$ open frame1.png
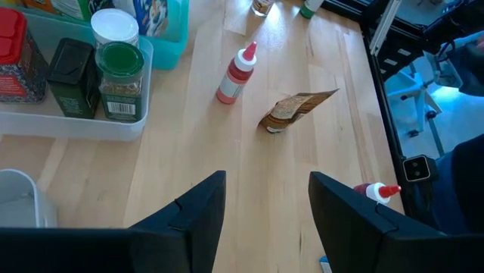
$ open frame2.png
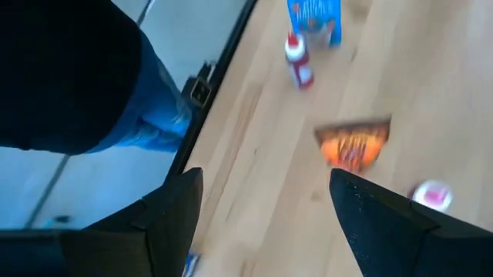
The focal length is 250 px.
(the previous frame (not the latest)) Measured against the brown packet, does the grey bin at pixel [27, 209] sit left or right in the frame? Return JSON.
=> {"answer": "left"}
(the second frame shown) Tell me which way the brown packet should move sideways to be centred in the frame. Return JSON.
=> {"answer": "left"}
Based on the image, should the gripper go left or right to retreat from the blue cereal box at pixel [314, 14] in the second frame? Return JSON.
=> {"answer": "left"}
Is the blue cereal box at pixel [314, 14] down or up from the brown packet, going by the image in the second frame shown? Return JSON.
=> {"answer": "up"}
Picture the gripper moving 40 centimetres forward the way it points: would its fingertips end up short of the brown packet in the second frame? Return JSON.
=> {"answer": false}
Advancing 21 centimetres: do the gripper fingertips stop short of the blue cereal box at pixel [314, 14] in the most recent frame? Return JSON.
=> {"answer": true}
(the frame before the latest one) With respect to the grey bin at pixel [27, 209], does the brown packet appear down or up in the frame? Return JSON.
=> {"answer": "up"}
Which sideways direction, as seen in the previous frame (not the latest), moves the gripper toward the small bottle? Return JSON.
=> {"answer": "left"}
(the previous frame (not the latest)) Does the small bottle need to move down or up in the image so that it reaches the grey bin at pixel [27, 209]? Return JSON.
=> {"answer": "down"}
